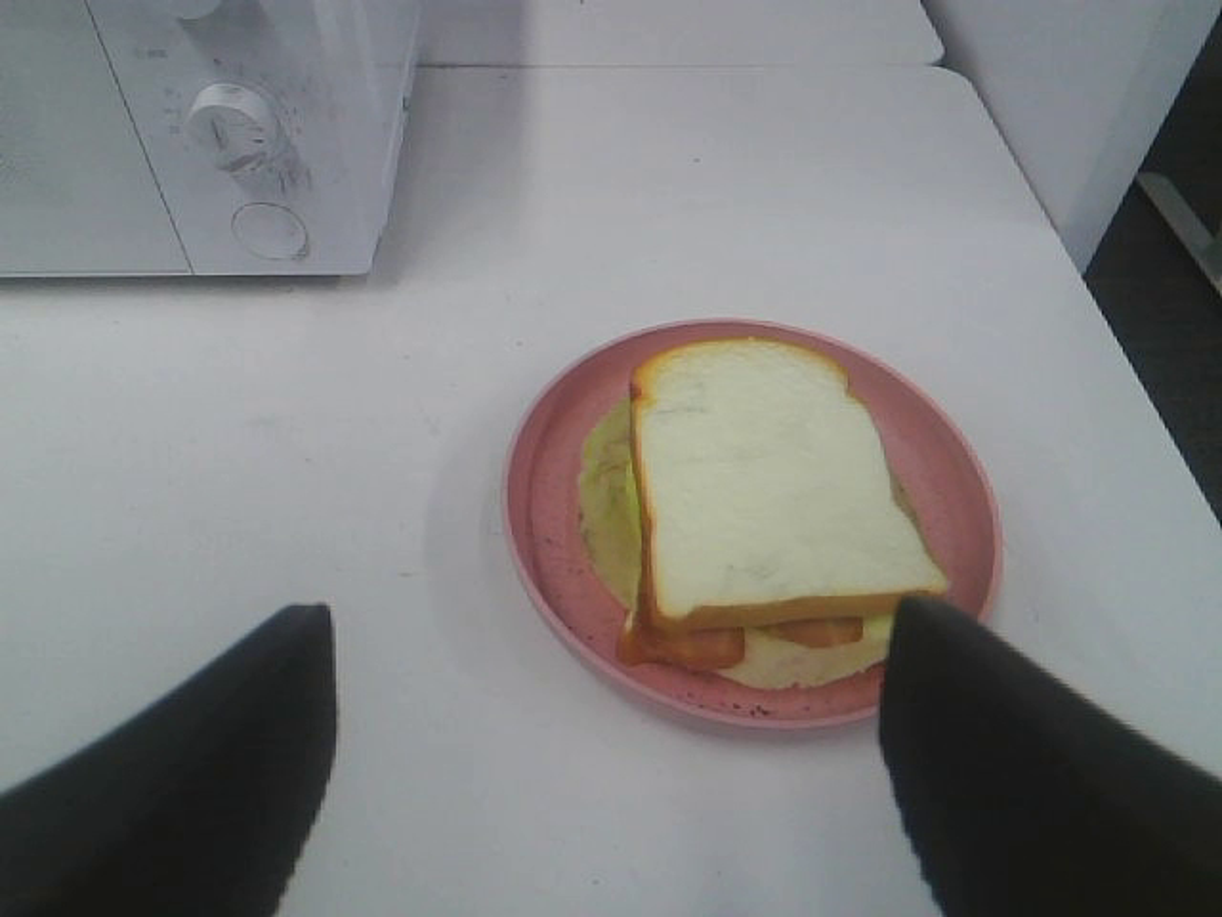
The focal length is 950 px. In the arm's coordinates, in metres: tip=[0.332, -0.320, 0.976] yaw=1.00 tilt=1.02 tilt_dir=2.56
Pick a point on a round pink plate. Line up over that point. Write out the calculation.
Round pink plate: at (556, 554)
Going straight down, the gripper lands: below the image
Gap right in the image ≈ -0.010 m
Gap up in the image ≈ 0.155 m
Image right, in the arm's axes = (cos(yaw), sin(yaw)) = (cos(1.00), sin(1.00)) = (0.540, 0.841)
Image up, in the arm's axes = (-sin(yaw), cos(yaw)) = (-0.841, 0.540)
Move = gap right · image right + gap up · image up = -0.010 · (0.540, 0.841) + 0.155 · (-0.841, 0.540) = (-0.136, 0.075) m
New position = tip + move = (0.332, -0.320) + (-0.136, 0.075) = (0.196, -0.245) m
Length of the move = √((-0.136)² + 0.075²) = 0.155 m
Lined up before moving (within 0.02 m)? 0.155 ≥ 0.02, so no
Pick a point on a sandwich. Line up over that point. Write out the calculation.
Sandwich: at (774, 505)
Going straight down, the gripper lands: below the image
Gap right in the image ≈ 0.075 m
Gap up in the image ≈ 0.153 m
Image right, in the arm's axes = (cos(yaw), sin(yaw)) = (cos(1.00), sin(1.00)) = (0.540, 0.841)
Image up, in the arm's axes = (-sin(yaw), cos(yaw)) = (-0.841, 0.540)
Move = gap right · image right + gap up · image up = 0.075 · (0.540, 0.841) + 0.153 · (-0.841, 0.540) = (-0.088, 0.146) m
New position = tip + move = (0.332, -0.320) + (-0.088, 0.146) = (0.244, -0.174) m
Length of the move = √((-0.088)² + 0.146²) = 0.170 m
Lined up before moving (within 0.02 m)? 0.170 ≥ 0.02, so no
